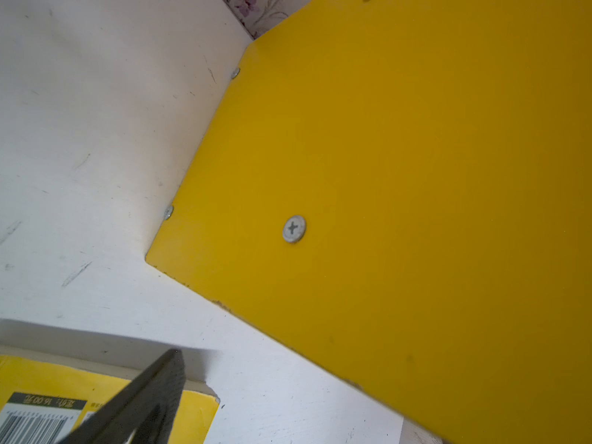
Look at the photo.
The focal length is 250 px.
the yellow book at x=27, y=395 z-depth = 131 millimeters
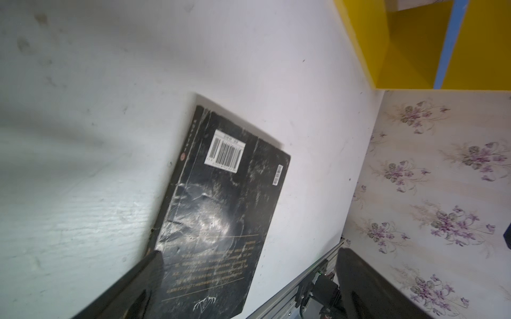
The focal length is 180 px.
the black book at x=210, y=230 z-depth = 173 millimeters
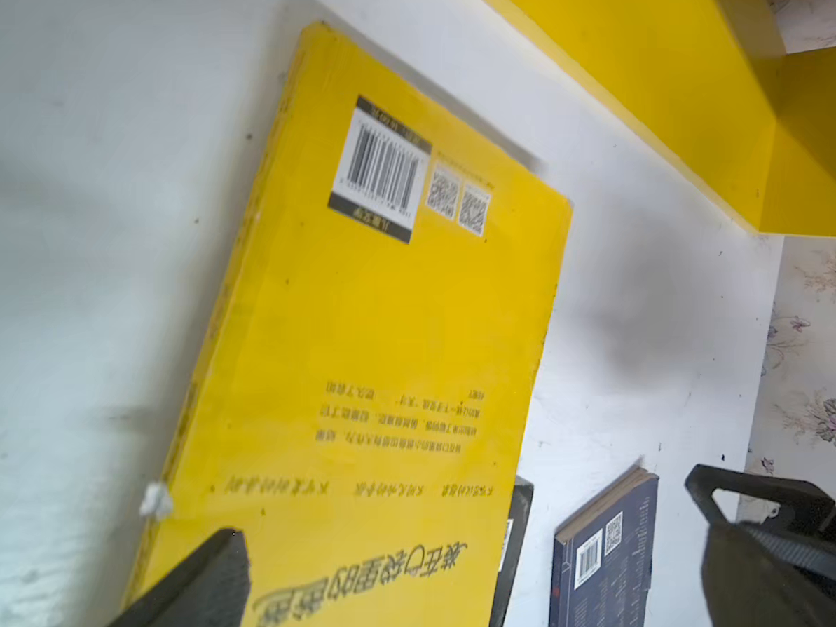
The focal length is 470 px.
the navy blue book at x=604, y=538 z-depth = 356 millimeters
